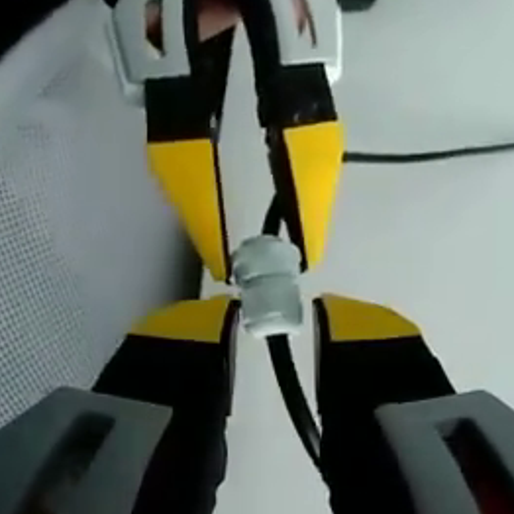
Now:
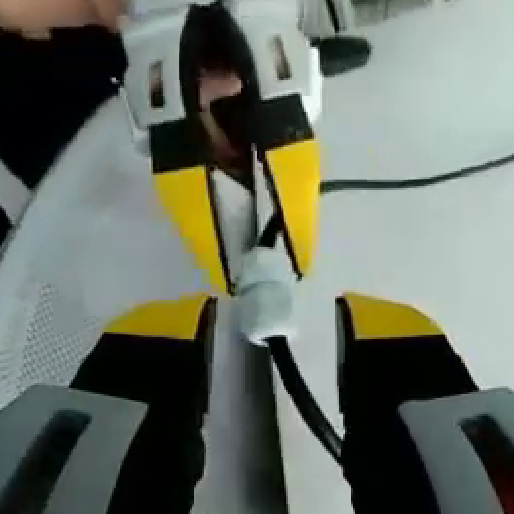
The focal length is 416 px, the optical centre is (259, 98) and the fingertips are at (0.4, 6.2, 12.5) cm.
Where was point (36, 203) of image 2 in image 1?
out of view
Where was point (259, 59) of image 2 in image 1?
[279, 12]
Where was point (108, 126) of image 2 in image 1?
[79, 18]
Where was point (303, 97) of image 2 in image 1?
[327, 67]
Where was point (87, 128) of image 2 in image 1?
[56, 16]
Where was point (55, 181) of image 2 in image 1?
[14, 64]
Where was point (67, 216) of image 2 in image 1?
[18, 111]
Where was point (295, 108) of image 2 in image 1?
[318, 80]
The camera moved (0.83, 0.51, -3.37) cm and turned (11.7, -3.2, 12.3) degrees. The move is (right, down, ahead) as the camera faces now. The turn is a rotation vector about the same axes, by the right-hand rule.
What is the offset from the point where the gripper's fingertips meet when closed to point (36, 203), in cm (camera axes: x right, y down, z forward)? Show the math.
In image 1: out of view, so can't triangulate
Depth ≈ 24.9 cm
Right of the camera ≈ -15.3 cm
Down from the camera ≈ 7.2 cm
Offset = (right, down, depth) - fingertips = (-15.3, 7.2, 24.9) - (0.4, 6.2, 12.5) = (-15.7, 1.0, 12.4) cm
Is that point where the fingertips would close? no
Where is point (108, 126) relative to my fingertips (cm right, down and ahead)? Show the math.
In image 1: (79, 18)
Lens distortion: too large to triangulate
Depth ≈ 32.2 cm
Right of the camera ≈ -12.3 cm
Down from the camera ≈ 2.3 cm
Offset = (right, down, depth) - fingertips = (-12.3, 2.3, 32.2) - (0.4, 6.2, 12.5) = (-12.7, -3.9, 19.7) cm
Is that point where the fingertips would close? no
